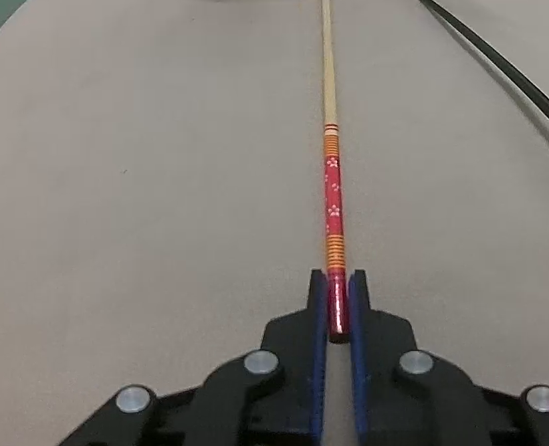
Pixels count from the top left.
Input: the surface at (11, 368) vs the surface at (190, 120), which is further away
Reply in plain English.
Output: That would be the surface at (190, 120).
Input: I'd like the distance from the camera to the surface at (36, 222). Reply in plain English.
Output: 155 millimeters from the camera.
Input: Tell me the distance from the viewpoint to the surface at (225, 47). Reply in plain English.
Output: That's 211 millimeters.
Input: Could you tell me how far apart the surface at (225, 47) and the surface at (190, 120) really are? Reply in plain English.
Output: It comes to 60 millimeters.
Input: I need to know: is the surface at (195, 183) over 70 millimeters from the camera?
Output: Yep
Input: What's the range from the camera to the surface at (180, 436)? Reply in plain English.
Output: I'd say 71 millimeters.
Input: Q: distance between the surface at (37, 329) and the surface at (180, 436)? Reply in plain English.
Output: Roughly 87 millimeters in a straight line.
